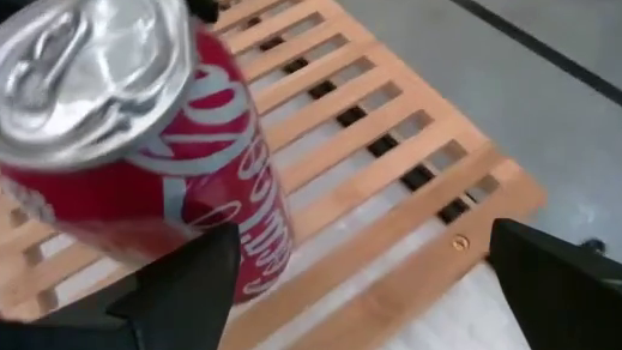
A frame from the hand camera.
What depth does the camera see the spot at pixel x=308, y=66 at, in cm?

25.7 centimetres from the camera.

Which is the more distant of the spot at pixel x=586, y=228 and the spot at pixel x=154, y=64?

the spot at pixel x=586, y=228

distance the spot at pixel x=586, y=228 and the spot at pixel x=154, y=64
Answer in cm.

Close to 143.2 centimetres.

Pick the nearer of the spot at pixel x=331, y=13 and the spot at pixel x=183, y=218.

The spot at pixel x=183, y=218, it seems.

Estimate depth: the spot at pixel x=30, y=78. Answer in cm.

Depth: 8.3 centimetres.

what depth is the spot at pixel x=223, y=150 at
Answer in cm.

Roughly 9.4 centimetres.

